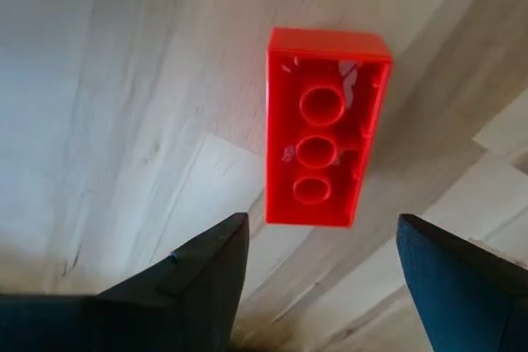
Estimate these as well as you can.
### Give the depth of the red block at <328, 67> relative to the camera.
0.093 metres

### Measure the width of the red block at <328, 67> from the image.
0.032 metres

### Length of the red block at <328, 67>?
0.065 metres

